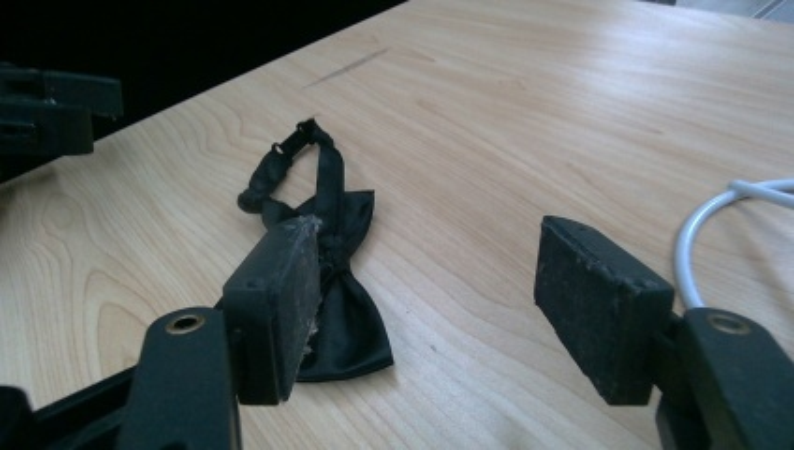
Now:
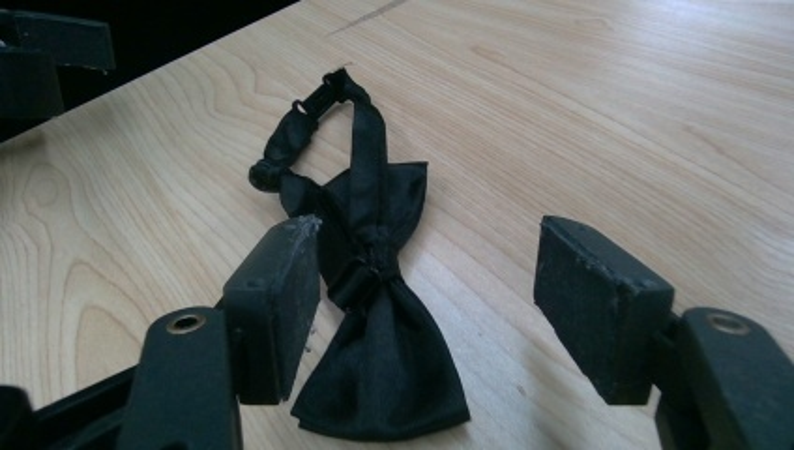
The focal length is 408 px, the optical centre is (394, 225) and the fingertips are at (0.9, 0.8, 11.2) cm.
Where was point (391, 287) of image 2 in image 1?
[342, 278]
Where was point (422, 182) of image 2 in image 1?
[369, 206]
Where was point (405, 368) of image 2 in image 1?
[350, 333]
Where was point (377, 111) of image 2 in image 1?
[338, 152]
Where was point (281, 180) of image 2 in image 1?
[263, 205]
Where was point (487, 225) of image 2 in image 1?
[418, 237]
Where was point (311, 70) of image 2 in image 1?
[287, 117]
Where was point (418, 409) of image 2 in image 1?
[357, 357]
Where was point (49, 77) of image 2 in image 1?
[85, 126]
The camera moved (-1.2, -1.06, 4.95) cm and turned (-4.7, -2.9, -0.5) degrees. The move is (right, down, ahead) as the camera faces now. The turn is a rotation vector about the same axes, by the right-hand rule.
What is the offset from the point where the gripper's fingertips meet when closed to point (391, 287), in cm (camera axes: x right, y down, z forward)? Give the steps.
Same point in image 1: (342, 278)
Lens distortion: small
With the camera's turn undone = (342, 278) rotated by (4.7, 2.9, 0.5) degrees = (363, 244)
Disparity in y = 244 - 287 = -43 px
Pixels from centre = 244 - 225 = 19 px
Depth = (focal length * move down - pixels from centre * move ahead) / disparity = (408 * (-1.06) - 19 * 4.95) / (-43) = (-432.48 - 94.05) / (-43) = -526.53 / (-43) = 12.2 cm
Right of the camera = (x - centre x) * depth / focal length = (391 - 394) * 12.2 / 408 = -0.1 cm
Down from the camera = (y - centre y) * depth / focal length = (287 - 225) * 12.2 / 408 = 1.9 cm
From the fingertips = (right, down, depth) - fingertips = (-0.1, 1.9, 12.2) - (0.9, 0.8, 11.2) = (-1.0, 1.1, 1.0) cm
Between the fingers? maybe
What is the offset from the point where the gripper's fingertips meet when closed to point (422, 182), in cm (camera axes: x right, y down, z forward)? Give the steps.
Same point in image 1: (369, 206)
Lens distortion: small
With the camera's turn undone = (369, 206) rotated by (4.7, 2.9, 0.5) degrees = (390, 172)
Disparity in x = 390 - 422 = -32 px
Pixels from centre = 390 - 394 = -4 px
Depth = (focal length * move right - pixels from centre * move ahead) / disparity = (408 * (-1.2) - (-4) * 4.95) / (-32) = (-489.6 - (-19.8)) / (-32) = -469.8 / (-32) = 14.7 cm
Right of the camera = (x - centre x) * depth / focal length = (422 - 394) * 14.7 / 408 = 1.0 cm
Down from the camera = (y - centre y) * depth / focal length = (182 - 225) * 14.7 / 408 = -1.5 cm
From the fingertips = (right, down, depth) - fingertips = (1.0, -1.5, 14.7) - (0.9, 0.8, 11.2) = (0.1, -2.3, 3.5) cm
Between the fingers? no
